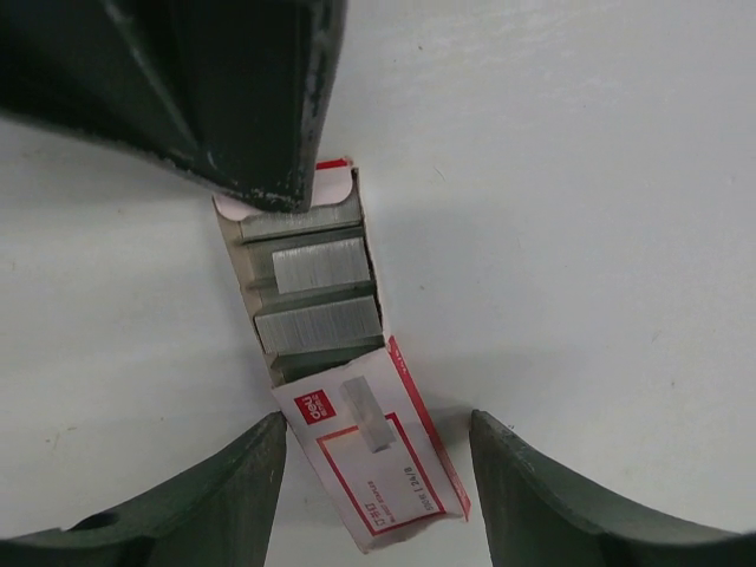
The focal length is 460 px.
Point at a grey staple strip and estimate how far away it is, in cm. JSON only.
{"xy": [326, 265], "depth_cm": 11.4}
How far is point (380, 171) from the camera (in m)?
0.112
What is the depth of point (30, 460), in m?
0.164
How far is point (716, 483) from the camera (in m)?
0.150
